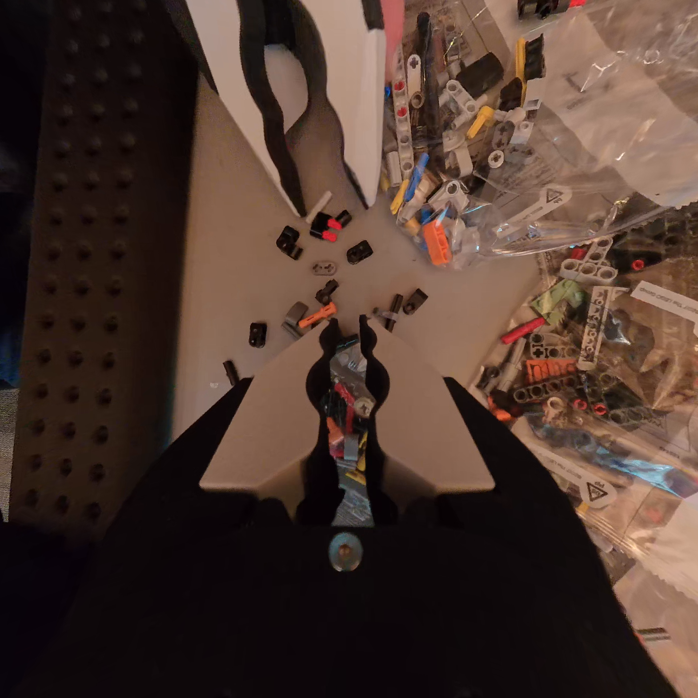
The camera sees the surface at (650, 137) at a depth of 14 centimeters.
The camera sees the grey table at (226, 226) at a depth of 19 centimeters.
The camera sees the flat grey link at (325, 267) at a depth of 18 centimeters.
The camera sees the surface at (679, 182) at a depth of 13 centimeters.
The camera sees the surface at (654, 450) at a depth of 13 centimeters.
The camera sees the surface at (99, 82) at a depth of 18 centimeters.
